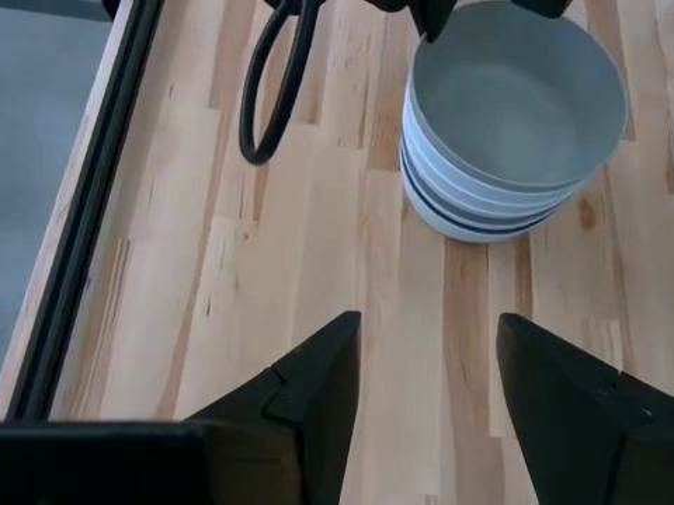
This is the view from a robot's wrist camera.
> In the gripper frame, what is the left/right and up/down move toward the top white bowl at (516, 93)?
Go 3.5in right and 2.1in up.
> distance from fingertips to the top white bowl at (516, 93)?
That's about 12.5in.
